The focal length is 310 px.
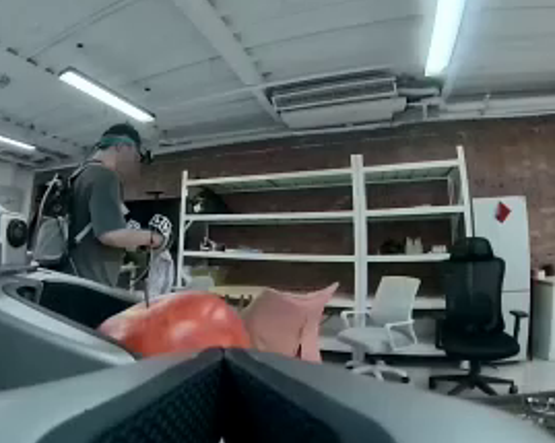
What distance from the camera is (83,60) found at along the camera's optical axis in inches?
83.84

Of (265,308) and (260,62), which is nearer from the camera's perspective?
(265,308)

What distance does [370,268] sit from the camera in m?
2.822

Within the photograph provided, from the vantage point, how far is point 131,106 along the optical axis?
2.402 m

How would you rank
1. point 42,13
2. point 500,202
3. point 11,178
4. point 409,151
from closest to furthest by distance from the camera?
point 42,13
point 500,202
point 409,151
point 11,178

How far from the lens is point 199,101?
3.008 m

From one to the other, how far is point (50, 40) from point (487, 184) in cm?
405.8

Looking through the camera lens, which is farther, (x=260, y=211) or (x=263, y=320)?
(x=260, y=211)

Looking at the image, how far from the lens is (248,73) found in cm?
244.1

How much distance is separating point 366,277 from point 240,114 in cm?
217.9

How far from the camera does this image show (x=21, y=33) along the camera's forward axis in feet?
5.325

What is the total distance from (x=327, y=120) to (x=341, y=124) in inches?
9.70

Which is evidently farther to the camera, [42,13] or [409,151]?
[409,151]

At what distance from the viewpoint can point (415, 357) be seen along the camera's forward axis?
2517mm

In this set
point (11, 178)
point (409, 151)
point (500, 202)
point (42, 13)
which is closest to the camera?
point (42, 13)

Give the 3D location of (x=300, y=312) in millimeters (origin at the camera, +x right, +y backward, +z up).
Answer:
(122, -1615, -470)

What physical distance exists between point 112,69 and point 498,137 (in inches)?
146.74

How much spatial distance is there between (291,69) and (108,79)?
173.1 centimetres

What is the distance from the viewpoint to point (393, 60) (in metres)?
2.427

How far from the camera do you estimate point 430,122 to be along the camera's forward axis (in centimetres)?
298.3

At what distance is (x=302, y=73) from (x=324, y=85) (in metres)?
0.231

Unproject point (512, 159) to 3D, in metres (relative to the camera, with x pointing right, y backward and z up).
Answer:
(2.307, -2.711, 0.538)

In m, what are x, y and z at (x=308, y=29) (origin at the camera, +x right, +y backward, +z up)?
(0.263, -2.029, 1.381)
